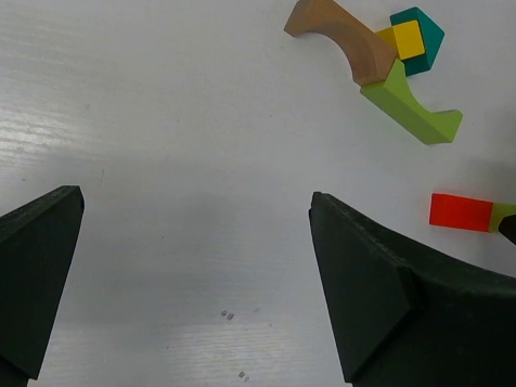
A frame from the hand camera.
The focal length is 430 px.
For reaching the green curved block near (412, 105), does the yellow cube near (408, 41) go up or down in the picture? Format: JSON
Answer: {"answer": "down"}
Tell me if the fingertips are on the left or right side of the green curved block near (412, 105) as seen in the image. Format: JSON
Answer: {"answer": "left"}
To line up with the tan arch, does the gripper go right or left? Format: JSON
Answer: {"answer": "right"}
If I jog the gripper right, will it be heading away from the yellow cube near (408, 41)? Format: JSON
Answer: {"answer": false}
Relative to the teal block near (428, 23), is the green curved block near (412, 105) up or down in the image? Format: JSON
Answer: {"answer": "down"}
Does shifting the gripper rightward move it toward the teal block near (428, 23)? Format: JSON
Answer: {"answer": true}
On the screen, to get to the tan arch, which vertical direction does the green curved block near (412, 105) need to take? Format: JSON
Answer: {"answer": "up"}
